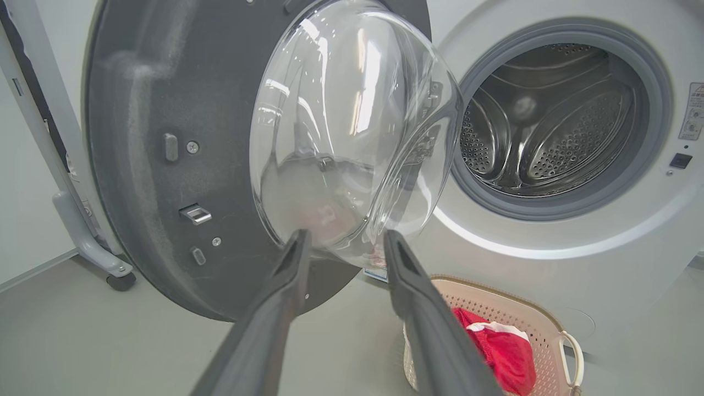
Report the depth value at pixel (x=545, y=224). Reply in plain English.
Measured from the camera, pixel (x=545, y=224) is 494 millimeters away.
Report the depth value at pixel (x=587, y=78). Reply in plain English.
Measured from the camera, pixel (x=587, y=78) is 559 millimeters away.
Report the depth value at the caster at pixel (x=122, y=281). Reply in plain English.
Measured from the camera, the caster at pixel (x=122, y=281) is 679 millimeters away.
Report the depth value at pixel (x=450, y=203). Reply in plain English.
Measured from the camera, pixel (x=450, y=203) is 556 millimeters away.
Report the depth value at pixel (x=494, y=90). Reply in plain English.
Measured from the camera, pixel (x=494, y=90) is 731 millimeters away.
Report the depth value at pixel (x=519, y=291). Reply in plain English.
Measured from the camera, pixel (x=519, y=291) is 553 millimeters away.
